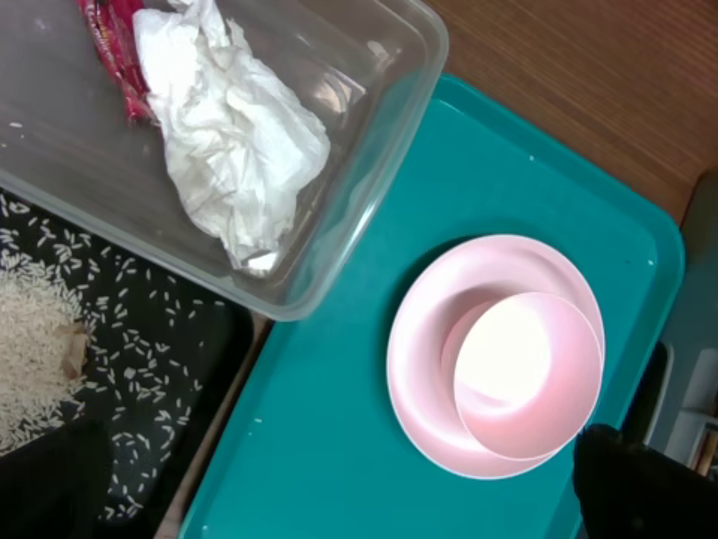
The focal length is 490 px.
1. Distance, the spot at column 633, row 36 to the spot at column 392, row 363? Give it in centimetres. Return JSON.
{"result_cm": 35.1}
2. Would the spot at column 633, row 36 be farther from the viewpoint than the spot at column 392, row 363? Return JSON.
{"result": true}
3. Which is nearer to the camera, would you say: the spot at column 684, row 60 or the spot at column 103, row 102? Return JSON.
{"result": "spot at column 103, row 102"}
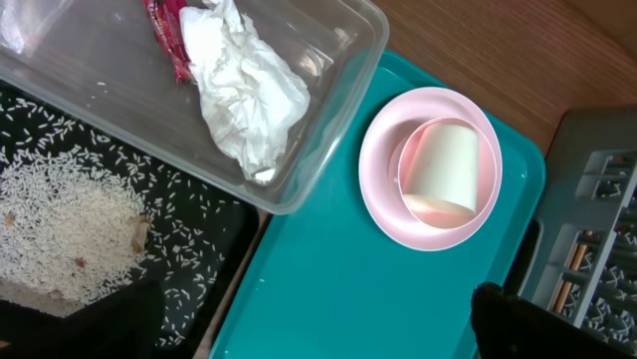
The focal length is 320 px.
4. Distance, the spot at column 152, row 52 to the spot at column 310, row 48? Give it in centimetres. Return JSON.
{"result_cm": 15.6}
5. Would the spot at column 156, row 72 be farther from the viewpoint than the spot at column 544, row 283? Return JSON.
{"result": false}
